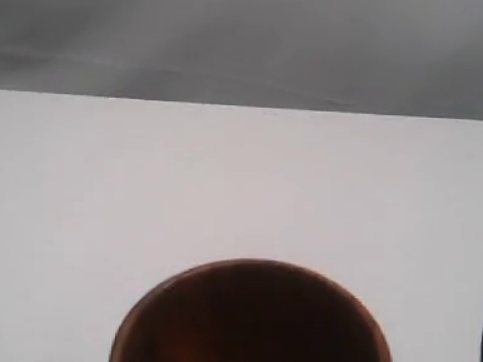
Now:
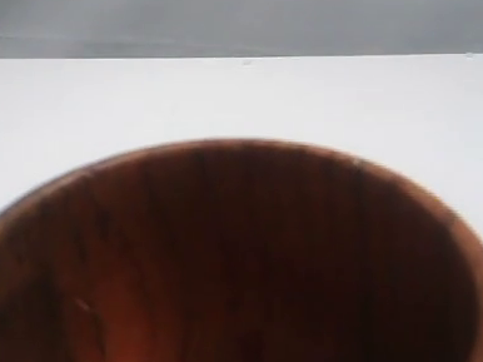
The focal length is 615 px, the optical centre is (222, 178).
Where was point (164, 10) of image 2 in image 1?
[207, 49]
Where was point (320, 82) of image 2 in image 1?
[333, 139]
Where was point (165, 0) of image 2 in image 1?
[209, 40]
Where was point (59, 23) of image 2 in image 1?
[115, 52]
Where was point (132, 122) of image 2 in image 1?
[179, 167]
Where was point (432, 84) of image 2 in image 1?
[424, 149]
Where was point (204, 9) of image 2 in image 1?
[242, 50]
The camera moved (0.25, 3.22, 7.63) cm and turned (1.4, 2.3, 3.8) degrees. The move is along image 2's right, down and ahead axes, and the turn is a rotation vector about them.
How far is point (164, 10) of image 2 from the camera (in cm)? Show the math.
In image 1: (207, 49)
Lens distortion: small
With the camera's turn undone = (207, 49) rotated by (-1.4, -2.3, -3.8) degrees = (174, 66)
Parallax in y = 66 - 10 = 56 px
Pixels from centre = 66 - 178 = -112 px
Depth = (focal length × move down - pixels from centre × move ahead) / parallax = (615 × 3.22 - (-112) × 7.63) / 56 = (1980.3 - (-854.56)) / 56 = 2834.86 / 56 = 50.6 cm
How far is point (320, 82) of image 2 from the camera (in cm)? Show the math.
In image 1: (333, 139)
Lens distortion: small
With the camera's turn undone = (333, 139) rotated by (-1.4, -2.3, -3.8) degrees = (305, 148)
Parallax in y = 148 - 82 = 66 px
Pixels from centre = 148 - 178 = -30 px
Depth = (focal length × move down - pixels from centre × move ahead) / parallax = (615 × 3.22 - (-30) × 7.63) / 66 = (1980.3 - (-228.9)) / 66 = 2209.2 / 66 = 33.5 cm
